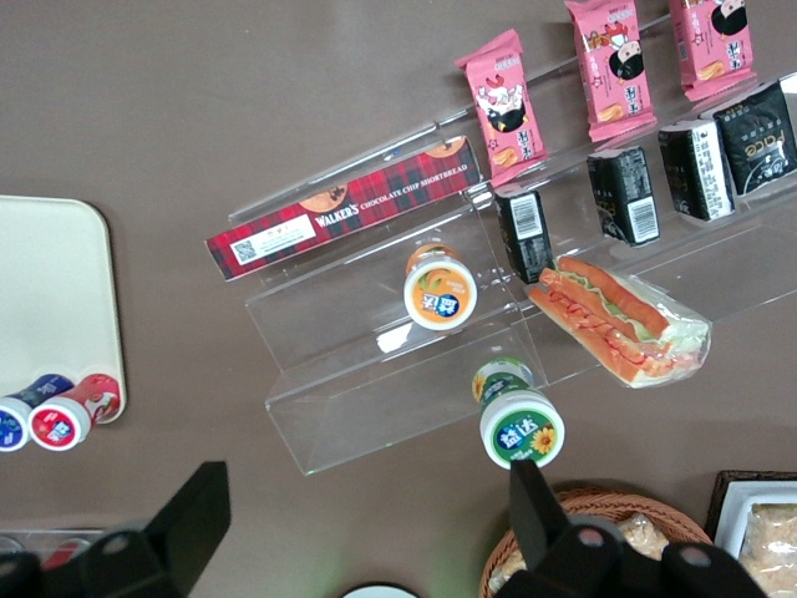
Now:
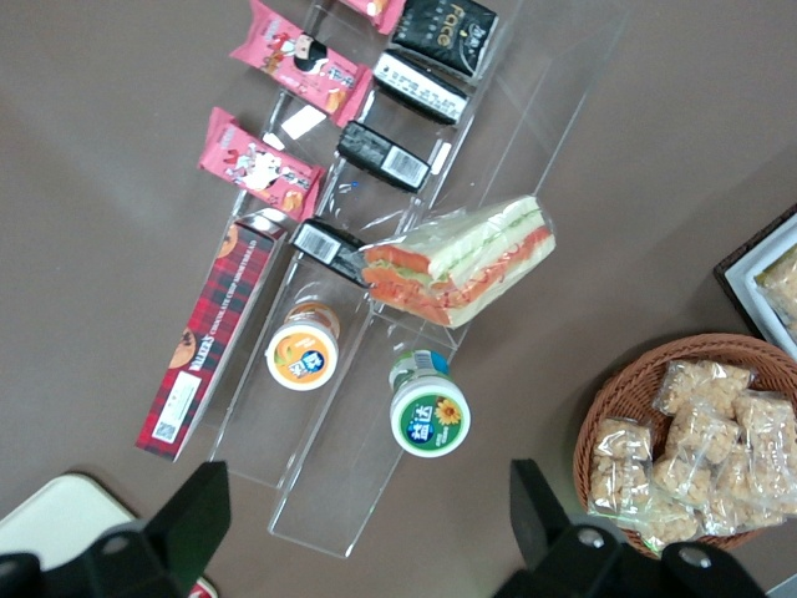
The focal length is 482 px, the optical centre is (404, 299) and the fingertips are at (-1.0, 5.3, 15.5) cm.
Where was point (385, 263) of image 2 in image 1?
[589, 284]
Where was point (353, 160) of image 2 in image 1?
[606, 177]
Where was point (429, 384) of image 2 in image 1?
[549, 407]
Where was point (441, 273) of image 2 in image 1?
[667, 340]
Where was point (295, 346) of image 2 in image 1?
[446, 283]
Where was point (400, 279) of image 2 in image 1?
[597, 309]
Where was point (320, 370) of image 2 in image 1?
[445, 318]
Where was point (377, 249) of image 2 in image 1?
[583, 266]
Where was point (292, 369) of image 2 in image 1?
[425, 298]
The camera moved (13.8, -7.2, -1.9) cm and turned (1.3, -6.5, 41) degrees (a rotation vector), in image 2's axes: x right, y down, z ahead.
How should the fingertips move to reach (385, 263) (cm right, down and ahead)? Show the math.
In image 1: (589, 284)
Lens distortion: small
Without the rotation = (589, 284) rotated by (-1.3, 6.5, -41) degrees = (594, 152)
Parallax in x = 594 − 385 = 209 px
Pixels from centre = 594 − 404 = 190 px
Depth = (focal length × move right − pixels from centre × move ahead) / parallax = (482 × 13.8 − 190 × (-1.9)) / 209 = (6651.6 − (-361)) / 209 = 7012.6 / 209 = 33.6 cm
Right of the camera = (x − centre x) × depth / focal length = (385 − 404) × 33.6 / 482 = -1.3 cm
Down from the camera = (y − centre y) × depth / focal length = (263 − 299) × 33.6 / 482 = -2.5 cm
From the fingertips = (right, down, depth) − fingertips = (-1.3, -2.5, 33.6) − (-1.0, 5.3, 15.5) = (-0.3, -7.8, 18.1) cm
Between the fingers? no
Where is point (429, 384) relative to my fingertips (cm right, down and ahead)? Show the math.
In image 1: (549, 407)
Lens distortion: small
Without the rotation = (549, 407) rotated by (-1.3, 6.5, -41) degrees = (649, 276)
Parallax in x = 649 − 429 = 220 px
Pixels from centre = 649 − 404 = 245 px
Depth = (focal length × move right − pixels from centre × move ahead) / parallax = (482 × 13.8 − 245 × (-1.9)) / 220 = (6651.6 − (-465.5)) / 220 = 7117.1 / 220 = 32.4 cm
Right of the camera = (x − centre x) × depth / focal length = (429 − 404) × 32.4 / 482 = 1.7 cm
Down from the camera = (y − centre y) × depth / focal length = (384 − 299) × 32.4 / 482 = 5.7 cm
From the fingertips = (right, down, depth) − fingertips = (1.7, 5.7, 32.4) − (-1.0, 5.3, 15.5) = (2.7, 0.4, 16.9) cm
Between the fingers? no
